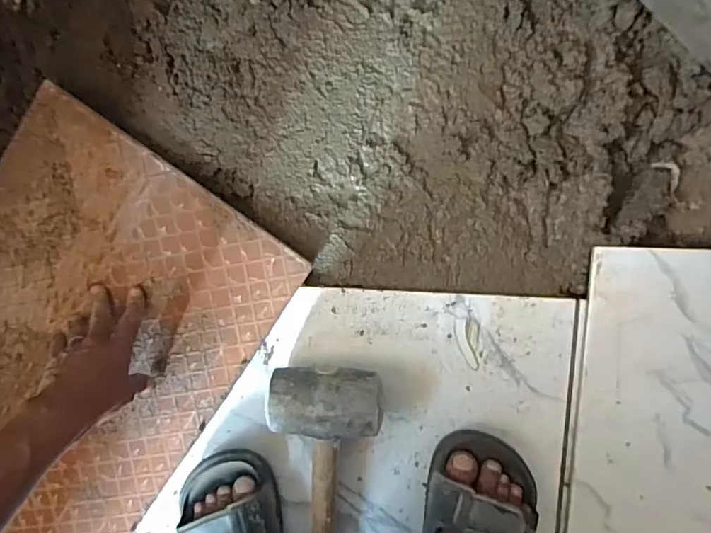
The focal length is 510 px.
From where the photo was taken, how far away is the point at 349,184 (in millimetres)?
551

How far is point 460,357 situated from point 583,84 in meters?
0.291

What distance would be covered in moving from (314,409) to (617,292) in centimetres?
32.2

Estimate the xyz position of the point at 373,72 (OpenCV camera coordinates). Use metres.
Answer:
(0.018, -0.197, 0.540)

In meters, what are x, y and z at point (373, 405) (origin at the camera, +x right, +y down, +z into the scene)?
(0.017, 0.132, 0.477)

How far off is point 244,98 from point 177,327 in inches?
10.01

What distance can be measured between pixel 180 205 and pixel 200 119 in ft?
0.318

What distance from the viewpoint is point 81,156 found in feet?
1.754

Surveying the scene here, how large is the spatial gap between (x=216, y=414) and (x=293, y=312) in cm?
14.2

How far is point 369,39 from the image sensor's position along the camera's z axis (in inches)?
21.17

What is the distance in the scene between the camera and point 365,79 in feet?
1.774

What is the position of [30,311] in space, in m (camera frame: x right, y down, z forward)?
(-0.358, 0.050, 0.547)

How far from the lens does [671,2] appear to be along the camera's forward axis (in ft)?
1.587

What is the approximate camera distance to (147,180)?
53.5cm

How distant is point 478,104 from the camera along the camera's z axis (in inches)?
21.23

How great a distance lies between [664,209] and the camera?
0.562m

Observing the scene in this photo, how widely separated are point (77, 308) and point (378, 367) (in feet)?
1.089

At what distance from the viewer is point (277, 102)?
21.58 inches
